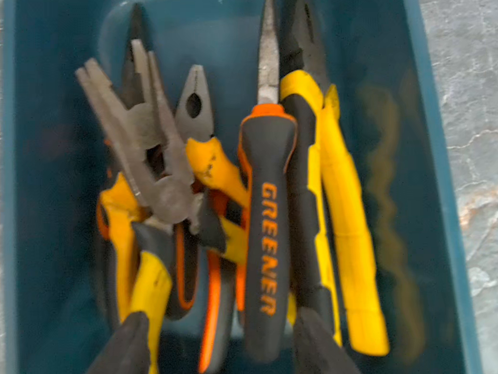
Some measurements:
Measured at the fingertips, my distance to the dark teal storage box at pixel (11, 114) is 11 cm.
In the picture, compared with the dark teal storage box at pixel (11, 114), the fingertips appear lower.
